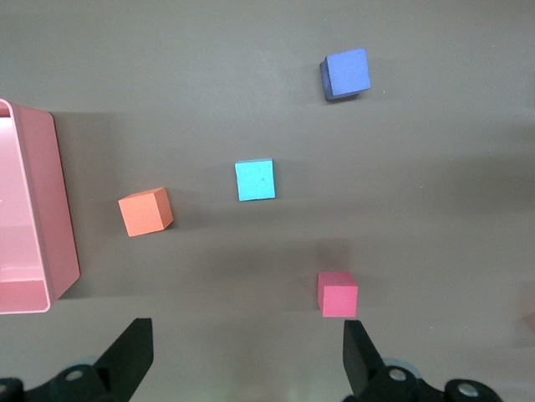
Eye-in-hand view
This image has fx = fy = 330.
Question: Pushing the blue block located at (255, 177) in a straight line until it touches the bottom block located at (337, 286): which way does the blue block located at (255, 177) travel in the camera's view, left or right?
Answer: right

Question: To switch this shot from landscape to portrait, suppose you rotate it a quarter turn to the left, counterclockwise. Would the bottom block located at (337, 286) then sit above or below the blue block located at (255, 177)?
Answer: above

